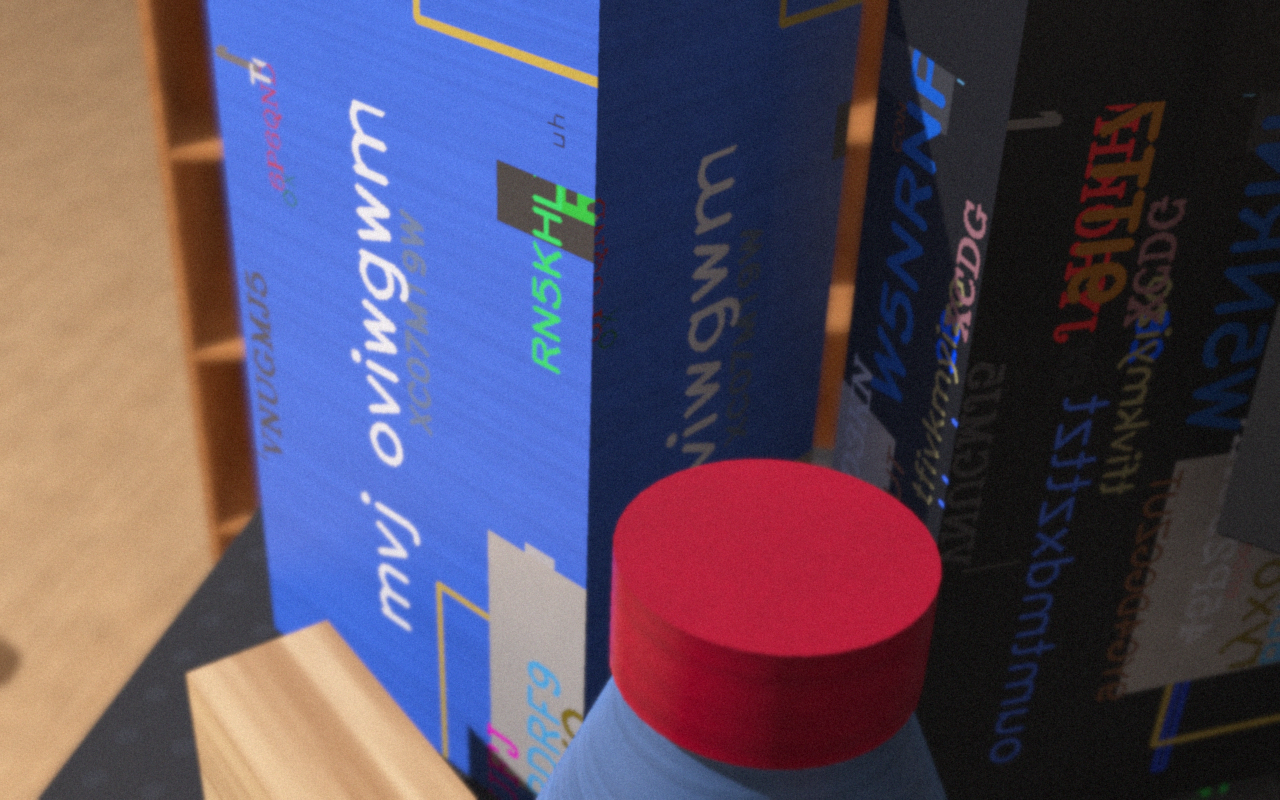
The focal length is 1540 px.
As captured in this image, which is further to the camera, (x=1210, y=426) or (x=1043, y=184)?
(x=1210, y=426)

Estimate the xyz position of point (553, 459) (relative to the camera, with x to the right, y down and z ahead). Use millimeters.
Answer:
(-14, 9, 241)

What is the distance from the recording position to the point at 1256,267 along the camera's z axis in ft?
0.76

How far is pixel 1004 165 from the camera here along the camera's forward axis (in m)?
0.21

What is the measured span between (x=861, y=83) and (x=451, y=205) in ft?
3.71

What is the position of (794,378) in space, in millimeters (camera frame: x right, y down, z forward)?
(27, -4, 271)

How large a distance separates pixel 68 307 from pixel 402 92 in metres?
2.30

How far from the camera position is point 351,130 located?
9.69 inches

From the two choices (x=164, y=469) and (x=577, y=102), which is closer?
(x=577, y=102)

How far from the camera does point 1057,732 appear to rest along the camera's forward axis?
0.27 m

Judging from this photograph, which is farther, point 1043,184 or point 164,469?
point 164,469

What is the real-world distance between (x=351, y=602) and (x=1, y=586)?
5.365 feet

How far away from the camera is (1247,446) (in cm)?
22.5

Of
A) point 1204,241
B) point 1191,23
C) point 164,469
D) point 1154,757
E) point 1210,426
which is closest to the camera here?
point 1191,23

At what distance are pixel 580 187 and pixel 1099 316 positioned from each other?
80 mm

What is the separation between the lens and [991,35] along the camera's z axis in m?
0.21

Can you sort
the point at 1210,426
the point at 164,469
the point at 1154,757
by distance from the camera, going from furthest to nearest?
1. the point at 164,469
2. the point at 1154,757
3. the point at 1210,426

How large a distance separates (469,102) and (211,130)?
1.01 metres

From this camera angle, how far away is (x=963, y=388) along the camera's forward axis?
22.7 centimetres

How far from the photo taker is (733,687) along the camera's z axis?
13.1 centimetres

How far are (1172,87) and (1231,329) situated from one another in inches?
1.79

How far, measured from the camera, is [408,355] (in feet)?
0.85

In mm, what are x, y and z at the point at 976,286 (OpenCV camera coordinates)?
(48, -16, 219)
